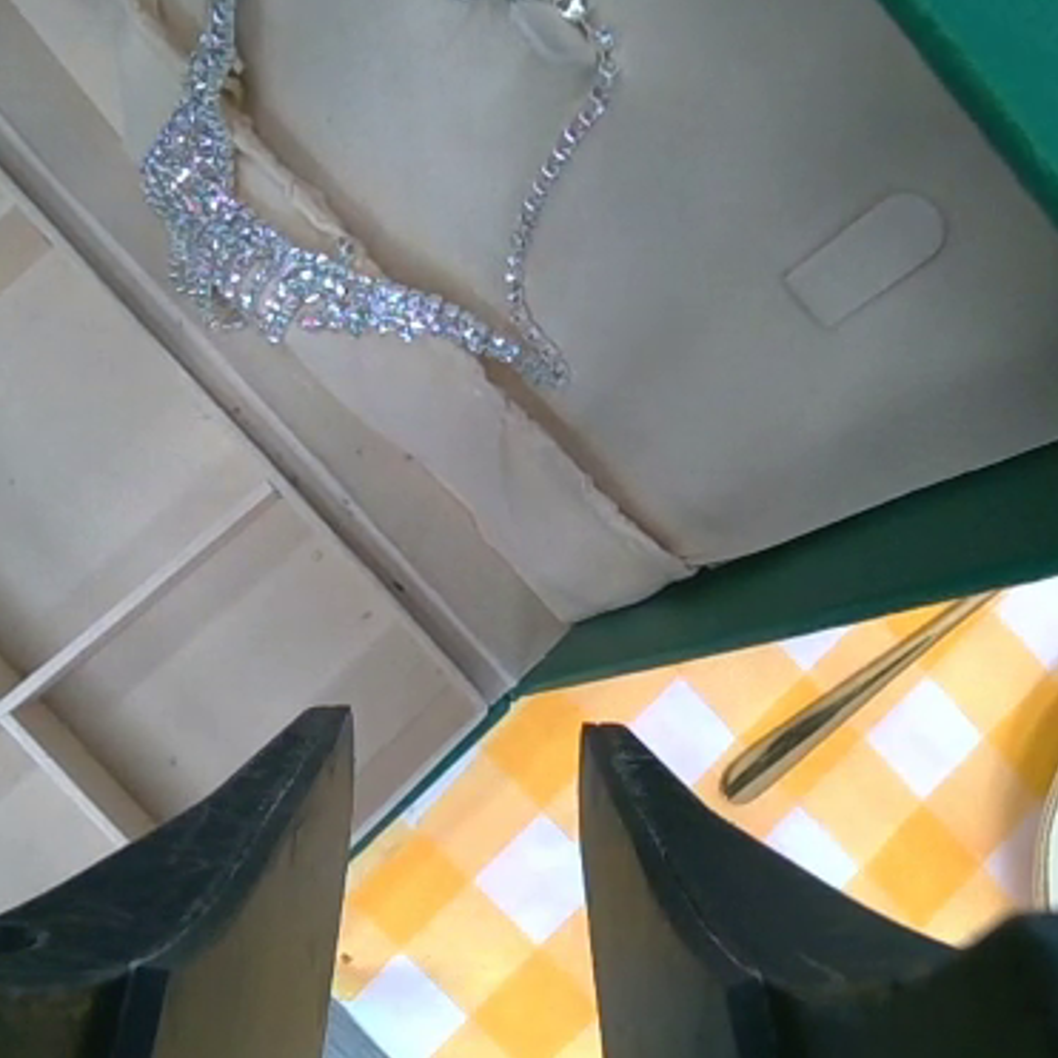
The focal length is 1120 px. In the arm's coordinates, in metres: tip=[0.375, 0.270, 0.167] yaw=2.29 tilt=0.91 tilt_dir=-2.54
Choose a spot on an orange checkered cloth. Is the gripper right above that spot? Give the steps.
Orange checkered cloth: pixel (911, 811)
Spot straight below the gripper: (388, 694)
Offset right in the image ≈ 0.147 m
Offset up in the image ≈ -0.033 m
Image right, in the arm's axes = (cos(yaw), sin(yaw)) = (cos(2.29), sin(2.29)) = (-0.659, 0.752)
Image up, in the arm's axes = (-sin(yaw), cos(yaw)) = (-0.752, -0.659)
Move = offset right × image right + offset up × image up = 0.147 × (-0.659, 0.752) + (-0.033) × (-0.752, -0.659) = (-0.072, 0.132) m
Target = tip + move = (0.375, 0.270) + (-0.072, 0.132) = (0.303, 0.402) m
Length of the move = √((-0.072)² + 0.132²) = 0.150 m
Lined up (within 0.02 m)? 0.150 ≥ 0.02, so no
